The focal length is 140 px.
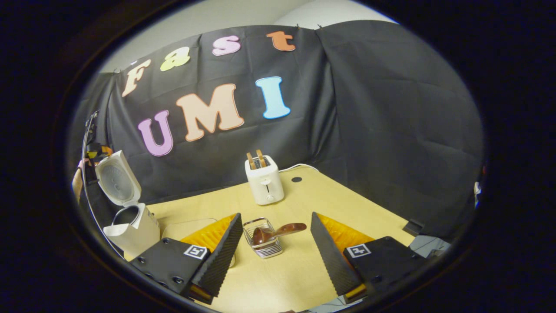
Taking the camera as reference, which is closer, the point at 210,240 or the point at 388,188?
the point at 210,240

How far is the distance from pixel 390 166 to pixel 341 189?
385 mm

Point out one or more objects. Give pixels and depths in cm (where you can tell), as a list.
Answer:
- worktop (339, 200): 46.2 cm
- white toaster (264, 179): 47.6 cm
- chopstick holder (262, 245): 25.0 cm
- rice cooker (130, 226)

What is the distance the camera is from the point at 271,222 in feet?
1.375

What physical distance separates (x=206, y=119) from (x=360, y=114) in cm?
89.7

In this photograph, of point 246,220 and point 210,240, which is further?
point 246,220

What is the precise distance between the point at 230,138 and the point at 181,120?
32.5 cm

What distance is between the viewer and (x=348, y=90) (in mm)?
682

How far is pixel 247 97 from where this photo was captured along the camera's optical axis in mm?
707

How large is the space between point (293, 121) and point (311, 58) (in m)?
0.590

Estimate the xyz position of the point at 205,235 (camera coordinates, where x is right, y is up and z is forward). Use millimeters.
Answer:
(-60, -72, 88)

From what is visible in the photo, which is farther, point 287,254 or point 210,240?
point 287,254

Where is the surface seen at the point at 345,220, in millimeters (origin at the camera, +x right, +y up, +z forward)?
(217, -216, 357)

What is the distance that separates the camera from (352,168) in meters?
0.847

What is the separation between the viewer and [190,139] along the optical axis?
0.664m

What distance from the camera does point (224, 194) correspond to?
631 millimetres

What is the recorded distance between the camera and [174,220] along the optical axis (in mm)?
440

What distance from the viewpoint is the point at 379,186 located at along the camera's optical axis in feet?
2.205
